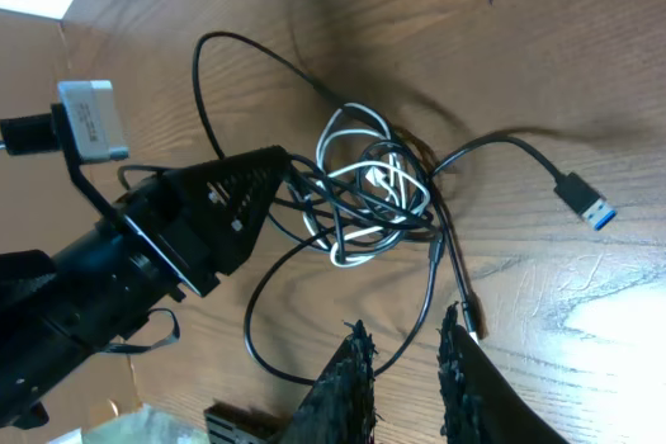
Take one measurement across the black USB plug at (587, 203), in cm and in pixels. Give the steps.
Real size ≈ 3.7 cm
Opposite edges: (563, 179), (607, 223)
Apparent size = √((607 - 563)² + (223 - 179)²) = 62 px
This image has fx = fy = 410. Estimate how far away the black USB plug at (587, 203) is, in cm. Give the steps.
Distance = focal length × real size / apparent size = 410 × 3.7 / 62 = 24.5 cm
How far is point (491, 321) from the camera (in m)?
0.31
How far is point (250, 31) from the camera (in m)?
0.44
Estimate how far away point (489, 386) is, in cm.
6.7
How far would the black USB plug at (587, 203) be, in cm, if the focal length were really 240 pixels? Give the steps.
Distance = focal length × real size / apparent size = 240 × 3.7 / 62 = 14.3 cm
